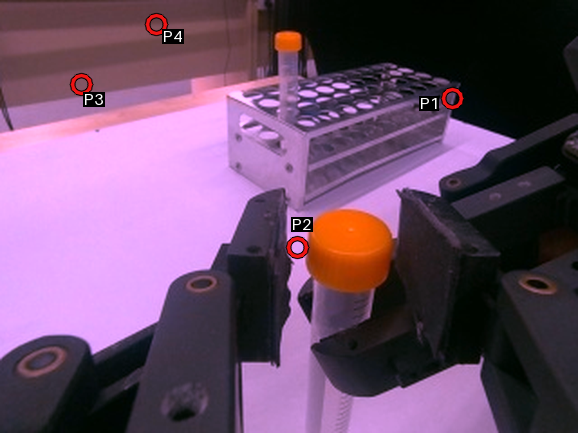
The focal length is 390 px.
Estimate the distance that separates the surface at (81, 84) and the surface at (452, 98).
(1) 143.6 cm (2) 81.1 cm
(1)
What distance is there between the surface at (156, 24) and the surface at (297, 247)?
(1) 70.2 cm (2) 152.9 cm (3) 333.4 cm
(2)
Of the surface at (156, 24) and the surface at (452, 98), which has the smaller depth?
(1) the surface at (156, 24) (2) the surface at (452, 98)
(2)
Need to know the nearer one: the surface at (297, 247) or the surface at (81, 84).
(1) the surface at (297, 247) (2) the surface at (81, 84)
(1)
